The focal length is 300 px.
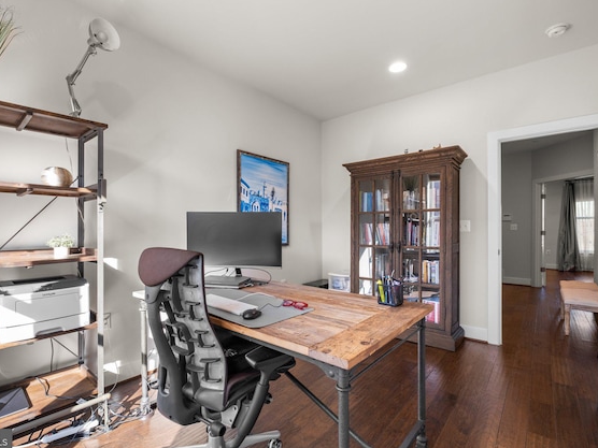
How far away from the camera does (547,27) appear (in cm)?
244

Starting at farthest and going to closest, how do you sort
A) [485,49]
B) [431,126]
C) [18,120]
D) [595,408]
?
[431,126]
[485,49]
[595,408]
[18,120]

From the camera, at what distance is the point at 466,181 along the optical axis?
3316mm

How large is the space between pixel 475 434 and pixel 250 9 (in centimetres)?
306

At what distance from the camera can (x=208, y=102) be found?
9.26ft

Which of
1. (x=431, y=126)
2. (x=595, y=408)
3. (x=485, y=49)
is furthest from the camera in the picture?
(x=431, y=126)

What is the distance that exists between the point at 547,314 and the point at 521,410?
2946 millimetres

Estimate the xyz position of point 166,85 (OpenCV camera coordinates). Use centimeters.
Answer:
(-114, -118, 249)

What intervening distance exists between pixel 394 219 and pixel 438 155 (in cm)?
77

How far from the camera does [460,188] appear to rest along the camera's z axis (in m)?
3.34

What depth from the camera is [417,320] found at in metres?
1.41

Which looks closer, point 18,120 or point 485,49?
point 18,120

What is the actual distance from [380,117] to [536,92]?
1508 mm

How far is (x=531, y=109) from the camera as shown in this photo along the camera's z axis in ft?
9.78

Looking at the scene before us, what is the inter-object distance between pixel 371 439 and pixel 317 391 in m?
0.56

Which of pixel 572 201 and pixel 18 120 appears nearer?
pixel 18 120

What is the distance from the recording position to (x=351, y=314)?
4.68ft

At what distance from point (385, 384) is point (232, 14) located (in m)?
2.98

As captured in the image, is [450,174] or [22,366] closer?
[22,366]

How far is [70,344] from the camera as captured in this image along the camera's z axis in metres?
1.93

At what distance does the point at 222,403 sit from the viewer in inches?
46.1

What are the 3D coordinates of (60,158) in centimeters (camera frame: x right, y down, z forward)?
(-159, -44, 190)

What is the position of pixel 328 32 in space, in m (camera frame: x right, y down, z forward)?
(0.23, -1.52, 2.39)
